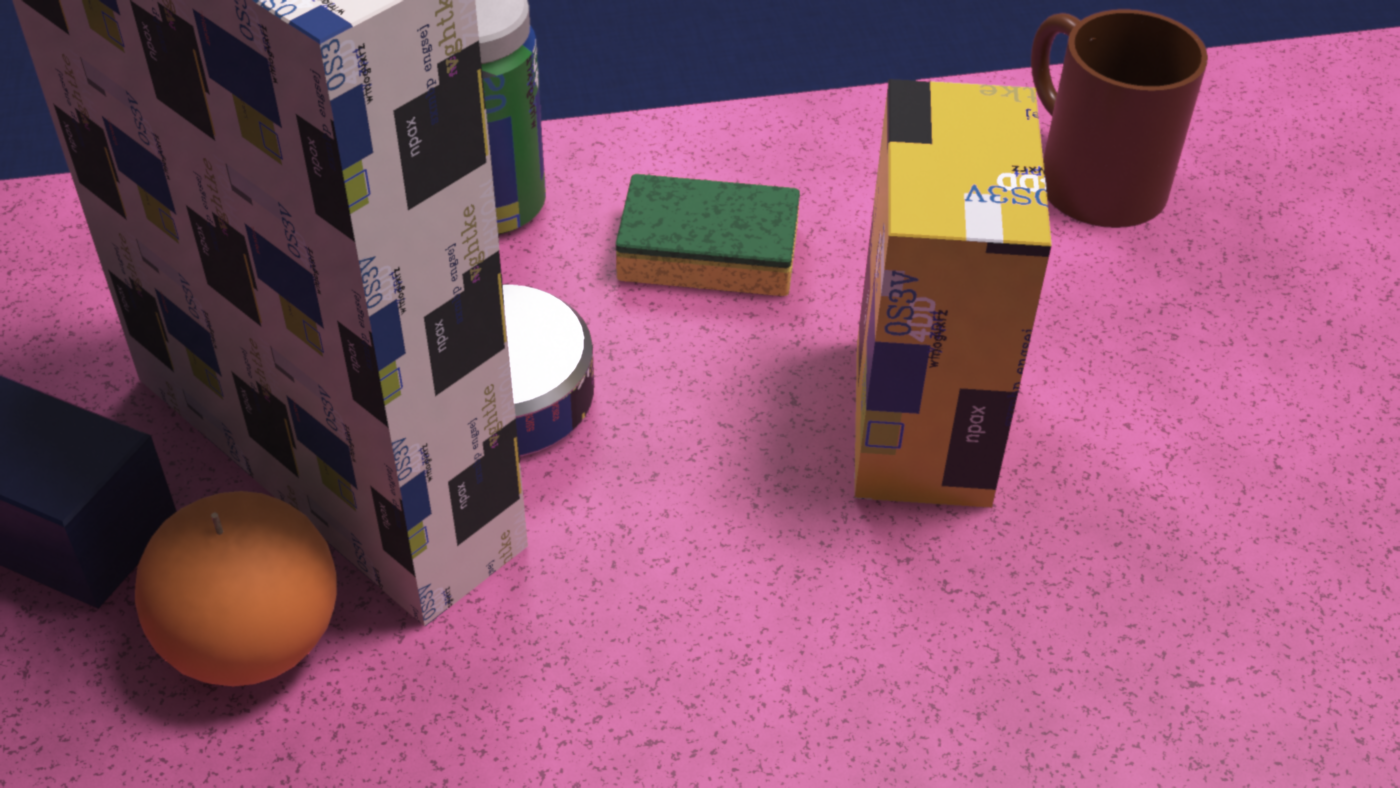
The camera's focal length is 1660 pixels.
(1) What is the distance between the camera and the spot at (1122, 66)? No need to be exact. Reply in plain English.
Solution: Roughly 87 cm from the viewpoint.
(2) What is the distance between the camera and the sponge at pixel (708, 234)? No need to be exact. Reply in plain English.
Solution: Roughly 82 cm from the viewpoint.
(3) What is the distance between the camera and the mug at pixel (1114, 122)? No need to be exact. Reply in plain English.
Solution: Roughly 82 cm from the viewpoint.
(4) What is the distance between the camera and the box at pixel (948, 290)? No need to be exact. Reply in plain English.
Solution: Roughly 64 cm from the viewpoint.
(5) What is the distance between the camera and the spot at (109, 188)? No need to be exact. Reply in plain English.
Solution: Roughly 66 cm from the viewpoint.
(6) What is the distance between the camera and the spot at (673, 674)? No need to be exact. Reply in plain English.
Solution: Roughly 67 cm from the viewpoint.
(7) Tell me the distance between the camera and the spot at (1055, 56). No need to be exact. Reply in plain English.
Solution: Maybe 219 cm.
(8) which of the spot at (887, 382) and the spot at (1117, 167) does the camera see from farther away
Reply in plain English.
Solution: the spot at (1117, 167)
